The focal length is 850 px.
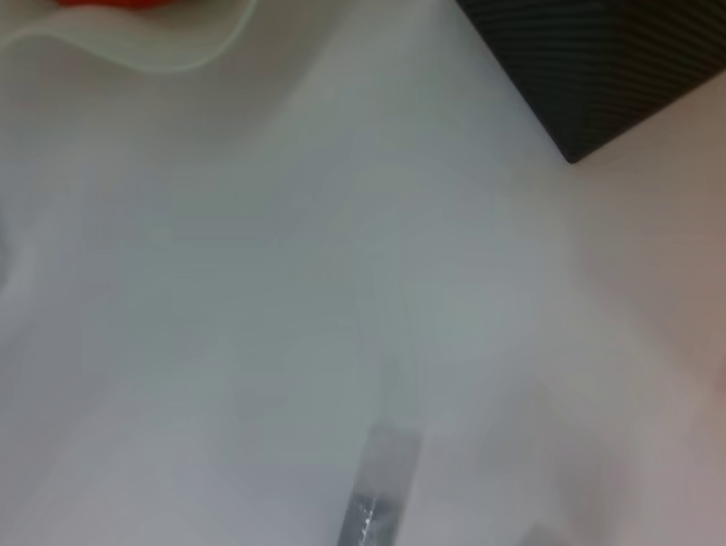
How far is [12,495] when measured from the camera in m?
0.258

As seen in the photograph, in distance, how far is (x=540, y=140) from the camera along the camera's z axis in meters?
0.256

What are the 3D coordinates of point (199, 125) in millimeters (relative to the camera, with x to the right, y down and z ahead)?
(-52, -47, 273)

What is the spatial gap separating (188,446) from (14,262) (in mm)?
83

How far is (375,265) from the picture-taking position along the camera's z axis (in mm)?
256

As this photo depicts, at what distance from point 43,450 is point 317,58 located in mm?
147

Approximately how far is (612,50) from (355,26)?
0.115 meters

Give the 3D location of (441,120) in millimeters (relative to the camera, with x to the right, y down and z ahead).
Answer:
(24, -47, 261)

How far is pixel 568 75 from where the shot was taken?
0.203 m

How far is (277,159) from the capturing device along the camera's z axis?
267 mm

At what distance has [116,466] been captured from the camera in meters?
0.255

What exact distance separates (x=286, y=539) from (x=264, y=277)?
0.076m

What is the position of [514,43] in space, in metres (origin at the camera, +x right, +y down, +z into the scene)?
(0.041, -0.062, 0.230)

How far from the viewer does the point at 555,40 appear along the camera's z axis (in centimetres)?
19.6

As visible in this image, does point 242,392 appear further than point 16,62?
No

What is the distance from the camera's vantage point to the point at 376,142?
0.864 feet

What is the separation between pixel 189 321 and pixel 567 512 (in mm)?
122

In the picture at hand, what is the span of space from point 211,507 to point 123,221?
92mm

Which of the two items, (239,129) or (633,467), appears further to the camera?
(239,129)

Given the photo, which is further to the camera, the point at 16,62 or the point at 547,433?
the point at 16,62

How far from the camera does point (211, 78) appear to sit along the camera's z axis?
0.904 feet
